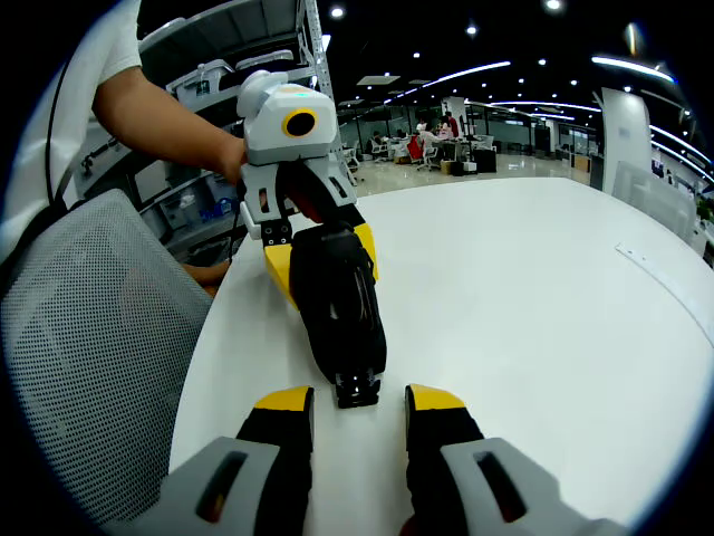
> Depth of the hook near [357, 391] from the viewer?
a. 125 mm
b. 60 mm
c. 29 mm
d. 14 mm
a
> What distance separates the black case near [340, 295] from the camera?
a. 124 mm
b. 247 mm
a
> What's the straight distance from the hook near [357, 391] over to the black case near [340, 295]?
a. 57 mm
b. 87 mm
a
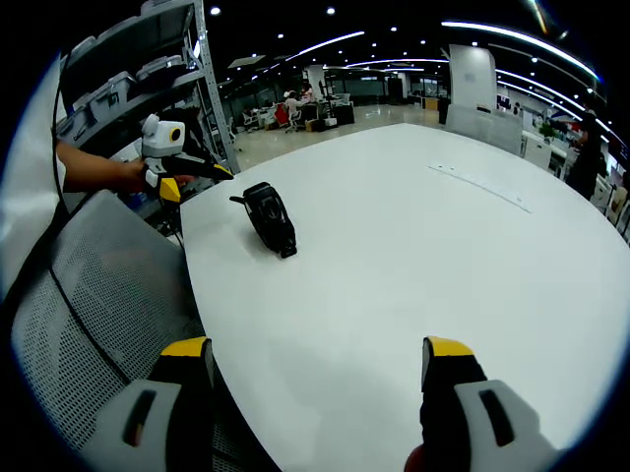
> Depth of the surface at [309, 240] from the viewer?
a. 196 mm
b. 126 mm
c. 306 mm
c
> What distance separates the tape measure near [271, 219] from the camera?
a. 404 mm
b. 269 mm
b
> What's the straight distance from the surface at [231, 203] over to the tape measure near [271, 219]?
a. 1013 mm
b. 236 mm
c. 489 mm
b
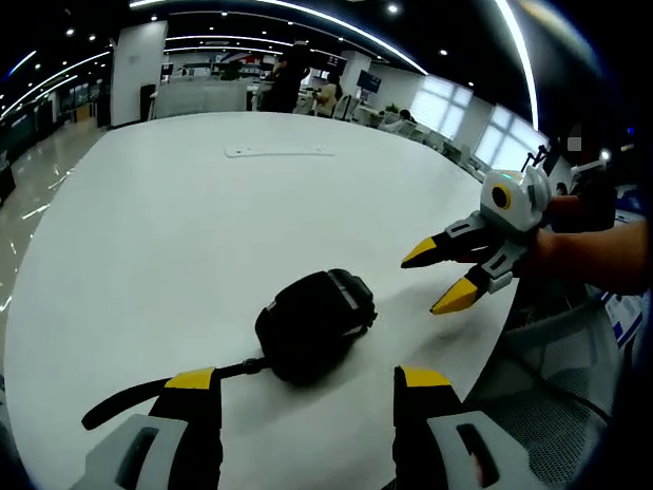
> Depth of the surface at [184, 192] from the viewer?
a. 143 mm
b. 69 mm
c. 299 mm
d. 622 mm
c
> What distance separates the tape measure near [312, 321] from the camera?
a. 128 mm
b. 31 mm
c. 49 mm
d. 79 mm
a
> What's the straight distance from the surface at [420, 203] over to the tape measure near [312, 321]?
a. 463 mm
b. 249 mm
a
